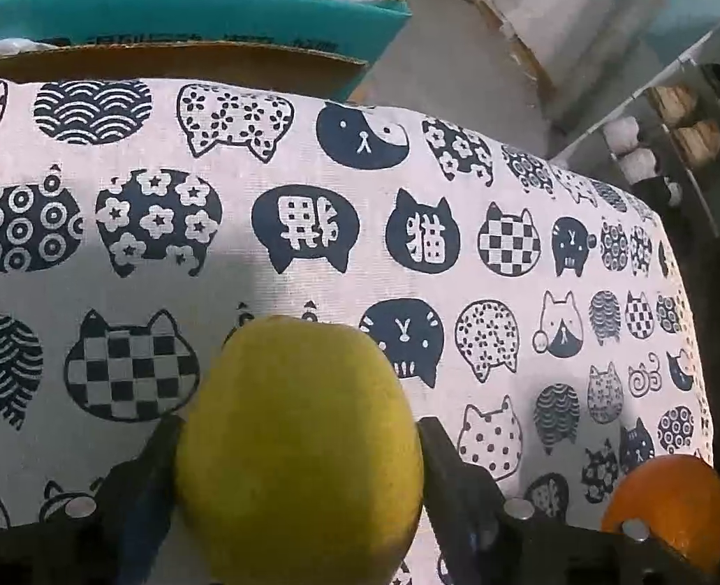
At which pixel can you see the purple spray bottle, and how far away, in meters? No purple spray bottle in view, so I can't say.
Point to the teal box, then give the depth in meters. (161, 26), 0.215 m
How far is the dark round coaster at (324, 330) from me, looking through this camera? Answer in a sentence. This image doesn't seem to have a dark round coaster in it.
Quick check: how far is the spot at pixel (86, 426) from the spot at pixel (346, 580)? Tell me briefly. Best guess: 0.083 m.
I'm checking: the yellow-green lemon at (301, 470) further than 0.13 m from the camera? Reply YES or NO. NO
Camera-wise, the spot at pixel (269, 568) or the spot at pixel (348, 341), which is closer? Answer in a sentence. The spot at pixel (269, 568) is nearer.
